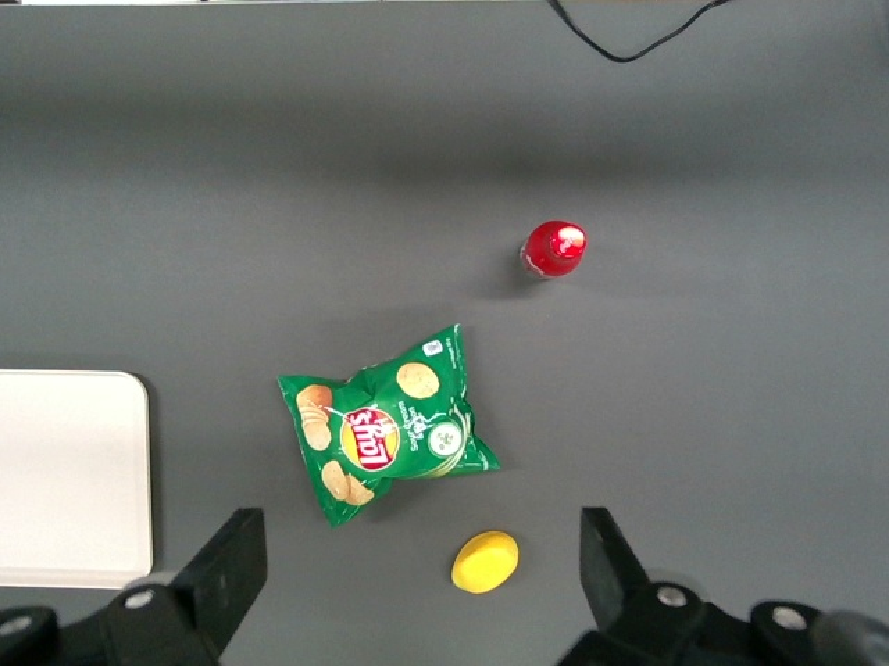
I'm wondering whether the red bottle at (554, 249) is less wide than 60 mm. Yes
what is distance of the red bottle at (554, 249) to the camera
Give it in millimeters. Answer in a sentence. The red bottle at (554, 249) appears at a camera distance of 474 mm.
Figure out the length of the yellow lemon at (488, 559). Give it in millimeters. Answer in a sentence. The length of the yellow lemon at (488, 559) is about 78 mm.
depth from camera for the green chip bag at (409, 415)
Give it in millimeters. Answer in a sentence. The picture puts the green chip bag at (409, 415) at a depth of 530 mm.
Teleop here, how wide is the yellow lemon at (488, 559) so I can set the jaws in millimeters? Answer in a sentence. The physical width of the yellow lemon at (488, 559) comes out to 55 mm.
